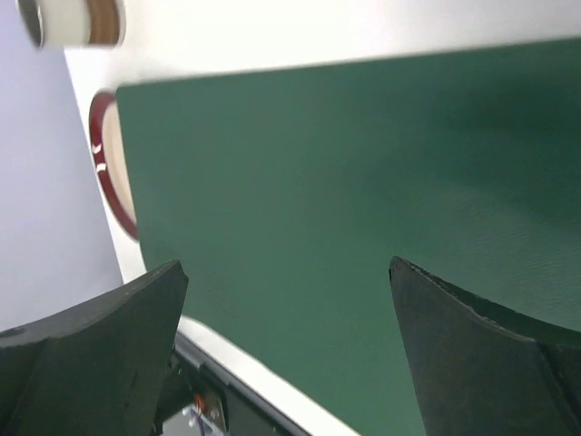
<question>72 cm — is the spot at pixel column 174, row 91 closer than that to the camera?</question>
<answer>yes</answer>
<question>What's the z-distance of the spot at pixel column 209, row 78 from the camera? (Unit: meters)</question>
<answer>It's roughly 0.309 m from the lens.</answer>
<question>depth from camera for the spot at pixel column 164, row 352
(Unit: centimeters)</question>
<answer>The camera is 12.4 cm from the spot at pixel column 164, row 352.</answer>
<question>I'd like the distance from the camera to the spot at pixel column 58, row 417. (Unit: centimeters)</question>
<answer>Its depth is about 6.9 cm.</answer>
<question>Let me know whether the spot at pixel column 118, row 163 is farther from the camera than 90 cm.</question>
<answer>no</answer>
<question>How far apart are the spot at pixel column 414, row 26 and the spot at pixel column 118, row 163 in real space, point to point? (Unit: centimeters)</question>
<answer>They're about 45.1 cm apart.</answer>
